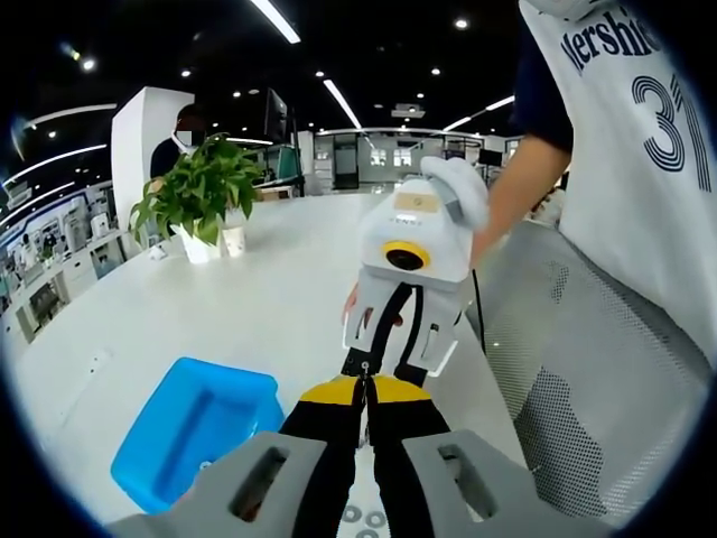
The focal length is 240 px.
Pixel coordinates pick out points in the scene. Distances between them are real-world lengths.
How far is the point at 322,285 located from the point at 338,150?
17.220ft

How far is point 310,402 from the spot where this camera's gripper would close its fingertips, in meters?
0.04

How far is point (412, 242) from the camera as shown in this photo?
0.412 ft

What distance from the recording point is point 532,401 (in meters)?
0.18

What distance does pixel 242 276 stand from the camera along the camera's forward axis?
475mm

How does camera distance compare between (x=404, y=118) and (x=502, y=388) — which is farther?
(x=404, y=118)

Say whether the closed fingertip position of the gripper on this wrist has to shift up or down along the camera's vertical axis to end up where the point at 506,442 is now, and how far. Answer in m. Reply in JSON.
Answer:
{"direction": "down", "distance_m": 0.097}

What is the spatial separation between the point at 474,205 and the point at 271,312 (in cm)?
32.8

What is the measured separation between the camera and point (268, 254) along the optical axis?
59.0 centimetres

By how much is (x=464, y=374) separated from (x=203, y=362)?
0.28m

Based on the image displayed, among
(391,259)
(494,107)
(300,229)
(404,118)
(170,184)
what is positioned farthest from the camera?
(404,118)

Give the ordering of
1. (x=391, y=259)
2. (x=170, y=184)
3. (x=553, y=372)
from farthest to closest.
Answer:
(x=170, y=184), (x=553, y=372), (x=391, y=259)

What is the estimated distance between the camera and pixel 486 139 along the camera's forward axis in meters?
4.71

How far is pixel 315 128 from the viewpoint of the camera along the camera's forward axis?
184.48 inches

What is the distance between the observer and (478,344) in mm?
269

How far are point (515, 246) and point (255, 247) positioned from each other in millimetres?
647

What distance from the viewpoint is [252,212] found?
1.24m

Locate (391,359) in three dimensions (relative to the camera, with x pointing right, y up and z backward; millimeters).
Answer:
(34, -104, -262)

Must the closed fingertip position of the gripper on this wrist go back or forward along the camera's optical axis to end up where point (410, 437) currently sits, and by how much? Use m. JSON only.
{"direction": "back", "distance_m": 0.059}

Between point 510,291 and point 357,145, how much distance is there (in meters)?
5.37

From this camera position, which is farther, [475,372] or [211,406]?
[475,372]

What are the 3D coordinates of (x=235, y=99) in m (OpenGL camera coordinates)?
(-2.234, 3.019, -2.909)

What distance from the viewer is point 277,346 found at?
0.28 metres

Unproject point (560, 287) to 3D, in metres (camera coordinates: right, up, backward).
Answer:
(0.232, -0.020, -0.205)

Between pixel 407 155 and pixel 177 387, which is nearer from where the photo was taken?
pixel 177 387

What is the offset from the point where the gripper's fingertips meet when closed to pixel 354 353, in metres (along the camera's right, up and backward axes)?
(-0.009, -0.003, -0.052)

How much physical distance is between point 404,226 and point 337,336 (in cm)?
21.6
